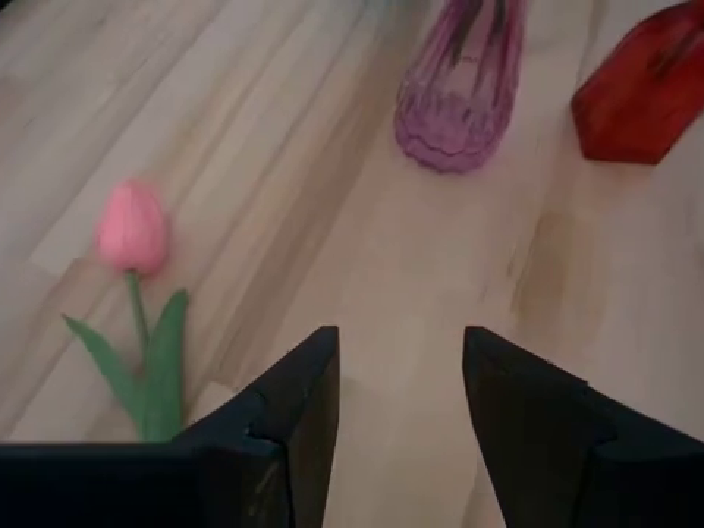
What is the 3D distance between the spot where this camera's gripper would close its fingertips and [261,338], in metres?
0.148

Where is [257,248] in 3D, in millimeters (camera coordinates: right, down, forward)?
(-52, -8, 265)

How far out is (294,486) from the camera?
63mm

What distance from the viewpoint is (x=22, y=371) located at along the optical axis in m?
0.231

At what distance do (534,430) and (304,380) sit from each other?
0.120ft

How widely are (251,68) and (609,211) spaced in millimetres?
249

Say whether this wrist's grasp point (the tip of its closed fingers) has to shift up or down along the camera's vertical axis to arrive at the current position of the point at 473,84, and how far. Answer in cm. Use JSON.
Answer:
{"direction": "up", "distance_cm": 11.7}

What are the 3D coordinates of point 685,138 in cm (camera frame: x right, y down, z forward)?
(22.6, -8.5, 31.5)

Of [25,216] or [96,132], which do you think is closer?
[25,216]

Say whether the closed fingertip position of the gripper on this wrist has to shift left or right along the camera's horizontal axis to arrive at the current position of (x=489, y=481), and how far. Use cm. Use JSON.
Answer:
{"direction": "right", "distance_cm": 5.2}

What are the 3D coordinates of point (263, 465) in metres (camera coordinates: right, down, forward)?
(-0.009, 0.021, 0.050)

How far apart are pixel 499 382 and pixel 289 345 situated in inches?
6.74

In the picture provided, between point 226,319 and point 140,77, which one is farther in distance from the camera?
point 140,77

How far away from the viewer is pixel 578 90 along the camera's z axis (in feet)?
1.032

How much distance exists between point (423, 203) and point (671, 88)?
147 millimetres

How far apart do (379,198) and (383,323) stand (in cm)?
7.7

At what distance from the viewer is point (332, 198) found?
0.281m

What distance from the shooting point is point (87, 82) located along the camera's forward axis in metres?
0.308

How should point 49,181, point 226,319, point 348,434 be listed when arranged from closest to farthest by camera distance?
point 348,434, point 226,319, point 49,181

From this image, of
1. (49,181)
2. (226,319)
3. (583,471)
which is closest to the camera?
(583,471)

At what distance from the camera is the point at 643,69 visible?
0.256m

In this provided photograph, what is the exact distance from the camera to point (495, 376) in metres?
0.085

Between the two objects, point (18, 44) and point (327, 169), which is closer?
point (327, 169)

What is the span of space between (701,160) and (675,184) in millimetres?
31

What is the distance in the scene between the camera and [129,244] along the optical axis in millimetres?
237

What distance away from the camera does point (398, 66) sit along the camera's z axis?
1.077 feet

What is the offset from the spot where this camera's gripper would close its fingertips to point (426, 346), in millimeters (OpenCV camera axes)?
(26, 23, 137)
